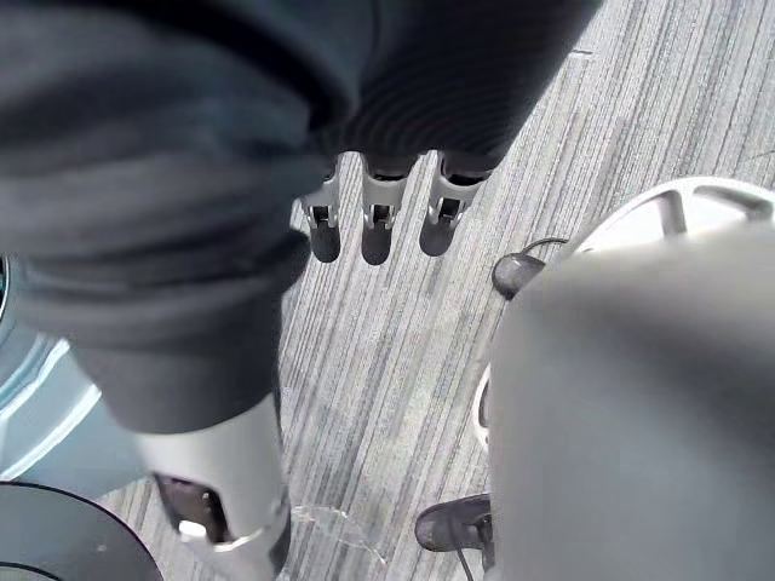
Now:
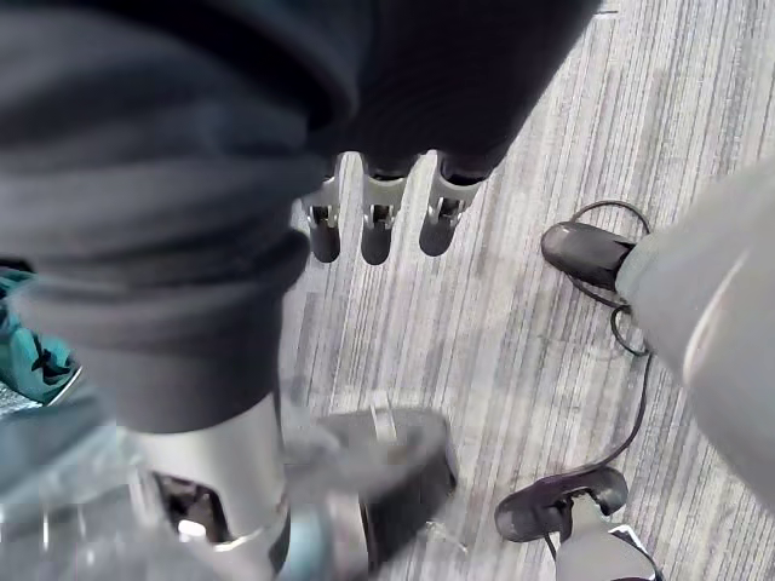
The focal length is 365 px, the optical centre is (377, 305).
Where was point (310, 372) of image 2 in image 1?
hidden
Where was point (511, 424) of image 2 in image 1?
[441, 443]
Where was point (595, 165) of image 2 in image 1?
[549, 203]
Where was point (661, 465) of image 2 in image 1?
hidden
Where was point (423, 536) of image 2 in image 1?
[344, 545]
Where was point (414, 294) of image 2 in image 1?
[364, 305]
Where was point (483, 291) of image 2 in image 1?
[431, 310]
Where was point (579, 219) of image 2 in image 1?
[529, 253]
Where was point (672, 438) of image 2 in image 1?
hidden
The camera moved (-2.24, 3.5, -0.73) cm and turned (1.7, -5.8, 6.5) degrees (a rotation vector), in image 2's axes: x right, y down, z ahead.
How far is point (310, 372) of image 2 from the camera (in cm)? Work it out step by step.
Same point in image 1: hidden, so can't triangulate
Estimated depth ≈ 69.1 cm
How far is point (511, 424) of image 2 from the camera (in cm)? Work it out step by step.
Same point in image 1: (441, 443)
Lens distortion: small
With the camera's turn undone = (441, 443) rotated by (-1.7, 5.8, -6.5) degrees = (497, 449)
Disparity in y = 449 − 424 = 25 px
Pixels from centre = 449 − 305 = 144 px
Depth = (focal length × move down − pixels from centre × move ahead) / disparity = (365 × 3.5 − 144 × (-0.73)) / 25 = (1277.5 − (-105.12)) / 25 = 1382.62 / 25 = 55.3 cm
